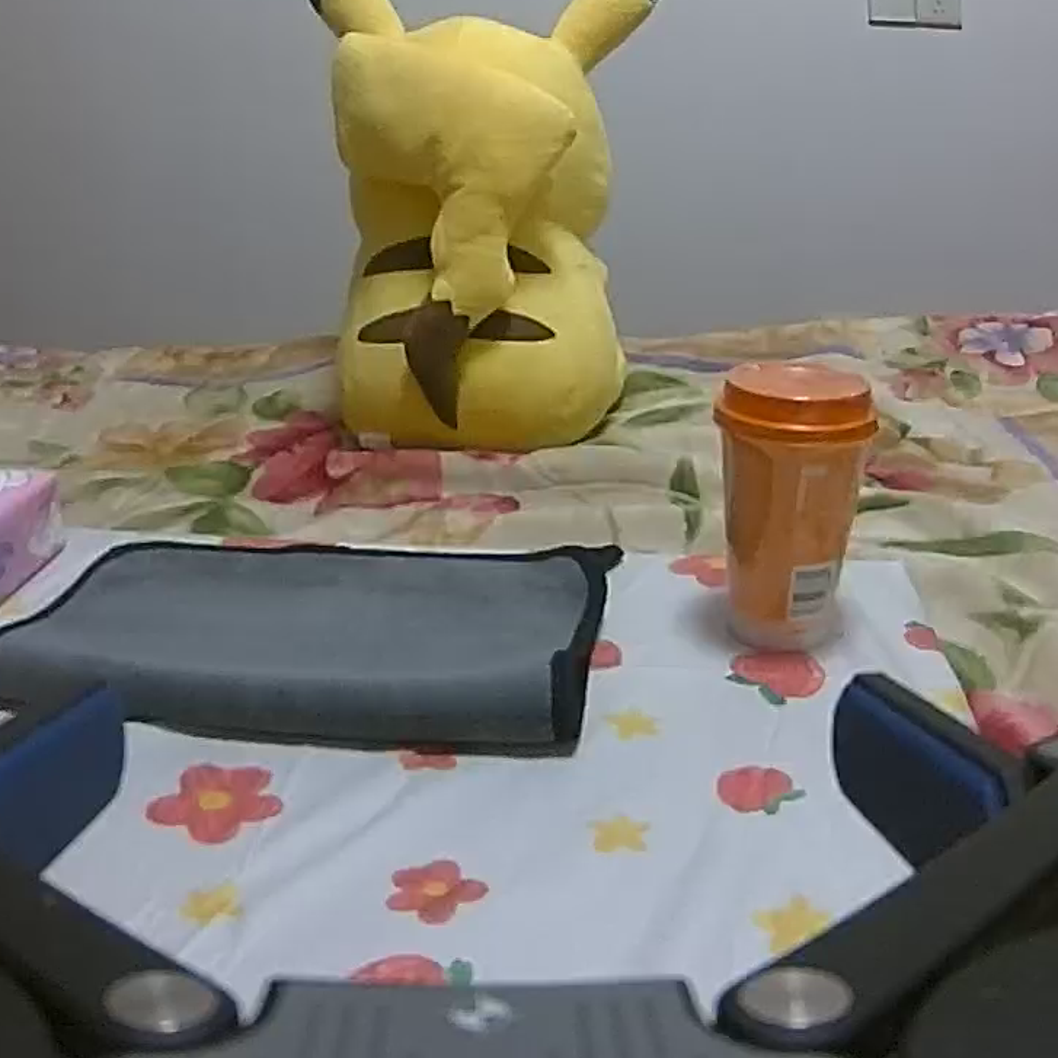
[request] Is the orange cup @ <798, 427> narrow enough for a parallel gripper with a 3 cm stroke? Yes or no?
[reply] no
[request] In the photo, is the orange cup @ <798, 427> right or left of the grey towel @ <240, 643>?
[reply] right
[request] Seen from the wrist camera, is moving the grey towel @ <240, 643> toward the yellow plush toy @ <466, 124> a move to the right or to the left?
[reply] right
[request] Which way does the grey towel @ <240, 643> need to move relative to the camera to reach the yellow plush toy @ <466, 124>, farther or closer?
[reply] farther
[request] With respect to the image's vertical axis, is the yellow plush toy @ <466, 124> displaced down or up from the orange cup @ <798, 427>?
[reply] up
